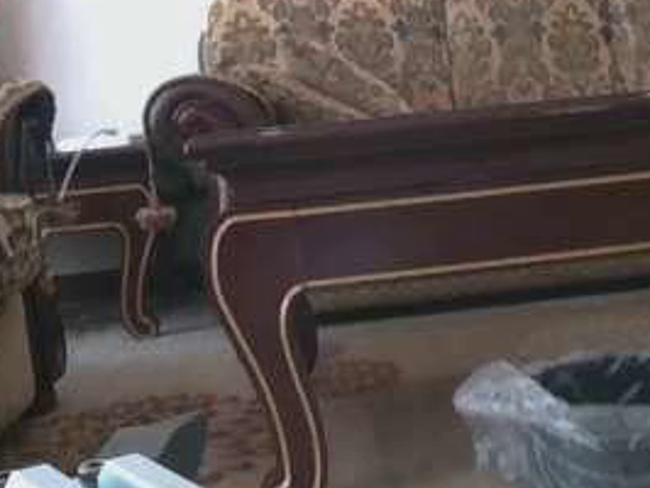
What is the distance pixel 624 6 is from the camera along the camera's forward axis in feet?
9.846

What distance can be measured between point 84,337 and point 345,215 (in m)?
1.600

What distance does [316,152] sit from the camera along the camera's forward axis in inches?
46.12

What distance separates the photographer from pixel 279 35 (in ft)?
9.698

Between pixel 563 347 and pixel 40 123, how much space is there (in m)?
1.167

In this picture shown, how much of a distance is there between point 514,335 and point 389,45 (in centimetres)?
118.2

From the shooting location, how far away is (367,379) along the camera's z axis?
1.920 m

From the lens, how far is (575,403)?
0.910 m

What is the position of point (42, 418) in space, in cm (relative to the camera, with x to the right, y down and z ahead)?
(-54.0, 33.5, 189.1)

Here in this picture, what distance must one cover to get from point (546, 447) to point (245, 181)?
0.561m

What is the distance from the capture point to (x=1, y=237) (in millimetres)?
1506

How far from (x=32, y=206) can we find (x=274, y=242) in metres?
0.663

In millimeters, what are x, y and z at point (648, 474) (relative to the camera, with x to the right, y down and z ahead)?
(245, 174, 719)

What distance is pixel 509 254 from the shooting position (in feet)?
4.000

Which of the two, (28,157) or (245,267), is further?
(28,157)

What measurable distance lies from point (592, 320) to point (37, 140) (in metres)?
1.277

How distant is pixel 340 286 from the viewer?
1.220 m

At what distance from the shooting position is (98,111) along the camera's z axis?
3.283m

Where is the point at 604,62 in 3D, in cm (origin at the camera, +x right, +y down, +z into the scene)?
(89.0, -57.8, 299.8)
